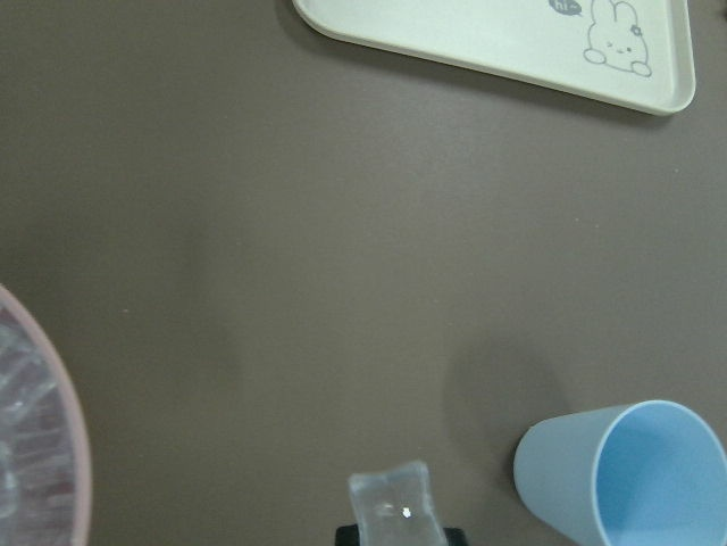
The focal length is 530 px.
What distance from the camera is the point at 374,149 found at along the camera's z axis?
1.071 feet

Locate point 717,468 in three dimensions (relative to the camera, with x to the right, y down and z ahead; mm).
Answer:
(161, 87, 239)

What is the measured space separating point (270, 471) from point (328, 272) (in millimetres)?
110

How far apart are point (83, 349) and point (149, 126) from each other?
0.403ft

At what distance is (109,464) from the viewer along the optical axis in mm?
248

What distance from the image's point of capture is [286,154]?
30.9 centimetres

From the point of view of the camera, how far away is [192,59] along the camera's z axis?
30.4 centimetres

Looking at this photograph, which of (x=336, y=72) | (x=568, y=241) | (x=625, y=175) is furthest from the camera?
(x=625, y=175)

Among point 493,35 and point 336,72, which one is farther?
point 493,35

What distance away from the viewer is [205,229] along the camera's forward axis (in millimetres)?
285

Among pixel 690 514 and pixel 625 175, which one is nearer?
pixel 690 514

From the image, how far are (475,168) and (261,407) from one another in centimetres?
20.0

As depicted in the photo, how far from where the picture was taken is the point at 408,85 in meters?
0.344

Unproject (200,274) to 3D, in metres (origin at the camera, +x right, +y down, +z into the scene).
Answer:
(-0.086, -0.001, 0.279)

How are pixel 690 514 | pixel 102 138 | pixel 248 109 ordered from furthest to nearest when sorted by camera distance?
pixel 248 109 → pixel 102 138 → pixel 690 514

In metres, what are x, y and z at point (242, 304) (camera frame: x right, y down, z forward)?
(-0.065, 0.015, 0.282)

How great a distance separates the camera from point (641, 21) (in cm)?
42.2

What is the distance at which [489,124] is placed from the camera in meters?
0.357

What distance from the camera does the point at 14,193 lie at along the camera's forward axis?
26.1 centimetres

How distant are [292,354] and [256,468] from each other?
60 mm

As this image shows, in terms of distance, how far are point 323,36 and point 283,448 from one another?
9.74 inches

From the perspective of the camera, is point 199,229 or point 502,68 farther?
point 502,68

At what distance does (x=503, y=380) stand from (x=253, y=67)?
239 millimetres
